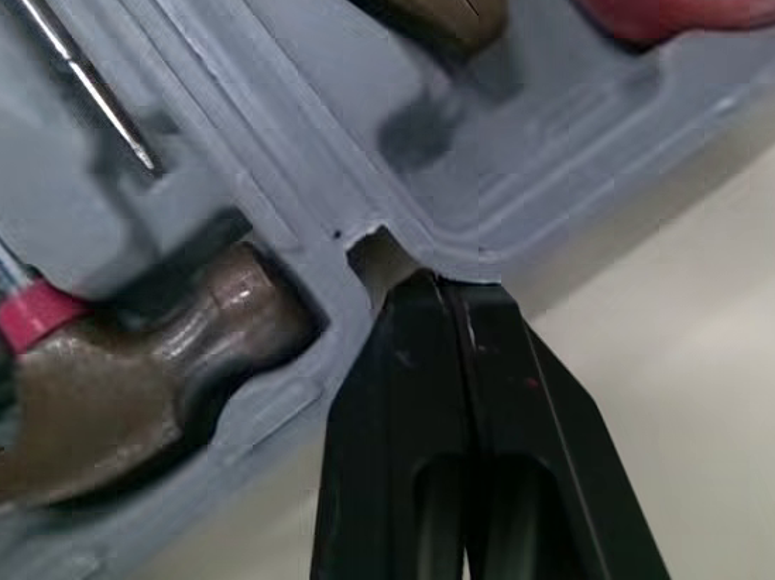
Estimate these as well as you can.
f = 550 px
> What is the depth value of the tool case at (311, 134)? Answer in a sentence.
Judging by eye, the tool case at (311, 134) is 8.8 cm from the camera.
> What would you say the width of the smooth pink handle at (38, 311) is? Answer in a sentence.
The real width of the smooth pink handle at (38, 311) is roughly 1.2 cm.
> If you stretched a string from the tool case at (311, 134) straight to the smooth pink handle at (38, 311), how long would it be? Answer in a sentence.
The Euclidean distance from the tool case at (311, 134) to the smooth pink handle at (38, 311) measures 5.3 cm.
